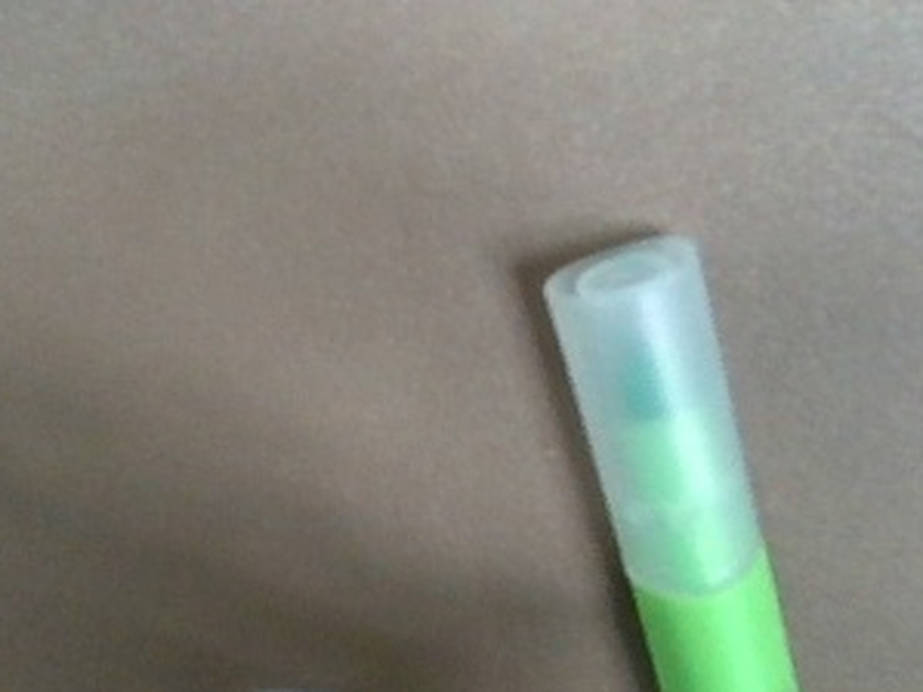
Q: If you stood in front of the camera looking at it, would the translucent cap at (662, 443) be on your right?
A: no
Q: With the camera turning leftward, would whatever is at the centre of the current view leave the shot earlier or later than the translucent cap at (662, 443)?
A: later
